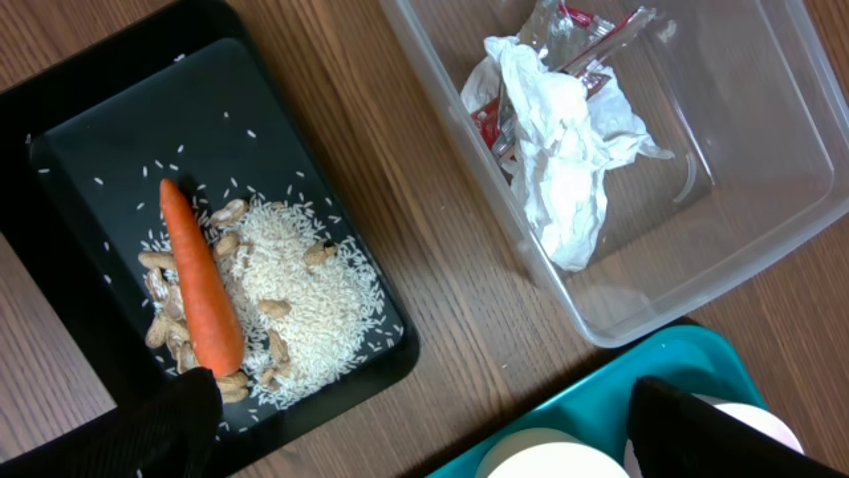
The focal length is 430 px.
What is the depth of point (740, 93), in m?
0.270
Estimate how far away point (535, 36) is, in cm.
28.5
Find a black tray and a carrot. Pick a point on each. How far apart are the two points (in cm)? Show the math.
Black tray: at (108, 113), depth ≈ 28.9 cm
Carrot: at (210, 312), depth ≈ 27.9 cm
Gap in the image plane ≈ 15.3 cm
Depth gap = 28.9 − 27.9 = 1.0 cm
Straight-line distance = √(gap in the image plane² + depth gap²) = √(15.3² + 1.0²) = 15.3 cm
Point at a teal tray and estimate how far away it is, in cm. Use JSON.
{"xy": [685, 353], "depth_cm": 33.3}
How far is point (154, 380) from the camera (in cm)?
29.7
